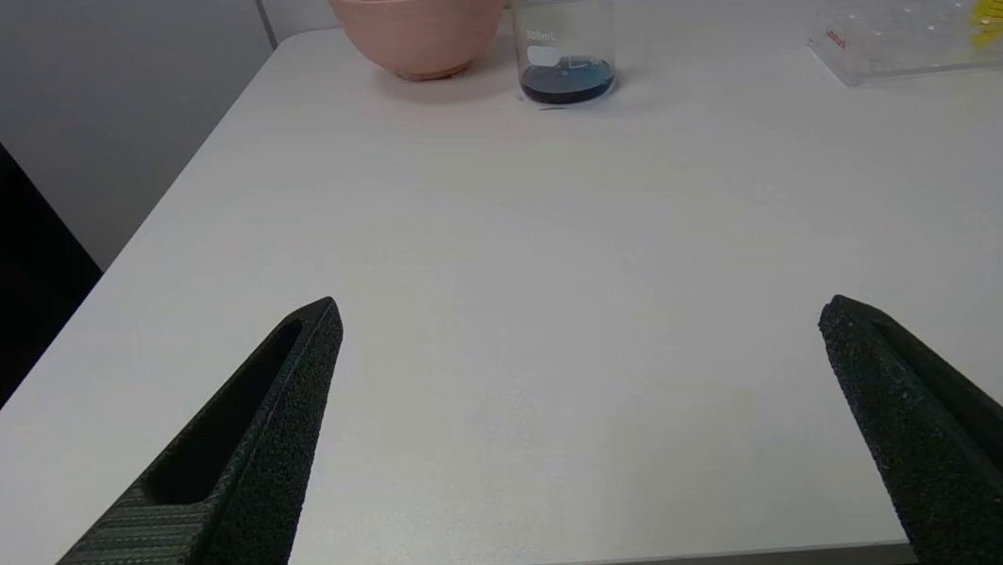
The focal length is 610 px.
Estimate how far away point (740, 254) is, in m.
0.316
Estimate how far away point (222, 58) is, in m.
0.673
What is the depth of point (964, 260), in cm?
29.7
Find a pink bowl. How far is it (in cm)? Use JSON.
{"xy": [423, 36], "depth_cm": 46.2}
